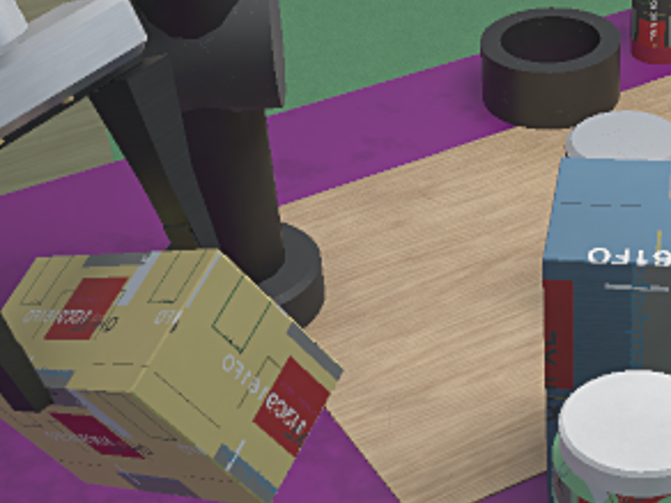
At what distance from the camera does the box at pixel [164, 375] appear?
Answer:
~56.9 cm.
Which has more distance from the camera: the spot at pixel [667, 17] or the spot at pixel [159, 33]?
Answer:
The spot at pixel [667, 17].
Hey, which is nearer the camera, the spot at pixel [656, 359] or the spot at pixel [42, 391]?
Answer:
The spot at pixel [42, 391].
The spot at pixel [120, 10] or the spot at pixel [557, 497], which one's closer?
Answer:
The spot at pixel [120, 10].
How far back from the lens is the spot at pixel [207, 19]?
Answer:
~88.7 cm.
